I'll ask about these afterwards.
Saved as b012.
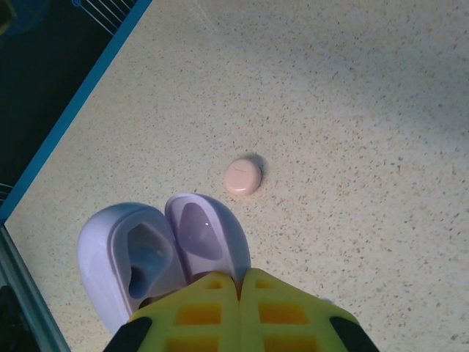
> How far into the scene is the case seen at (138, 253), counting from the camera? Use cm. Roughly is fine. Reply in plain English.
Depth: 8 centimetres.
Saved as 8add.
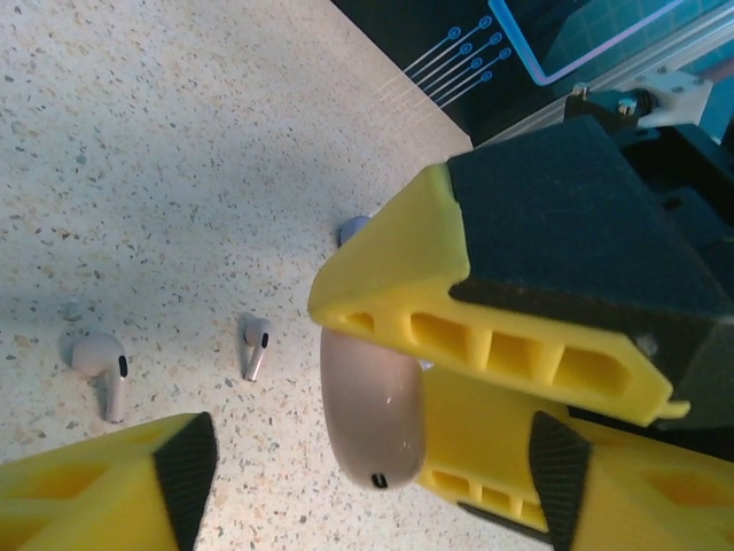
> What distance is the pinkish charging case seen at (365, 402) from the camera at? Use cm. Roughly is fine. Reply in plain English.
Depth: 9 centimetres.
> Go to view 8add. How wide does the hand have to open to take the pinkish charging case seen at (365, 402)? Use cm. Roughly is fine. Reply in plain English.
2 centimetres, roughly.
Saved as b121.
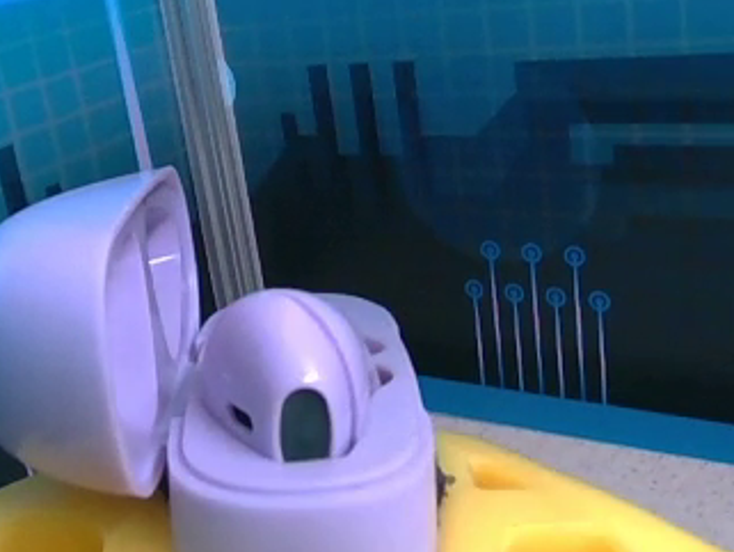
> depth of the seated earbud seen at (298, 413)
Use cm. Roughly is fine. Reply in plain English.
It's about 6 centimetres away.
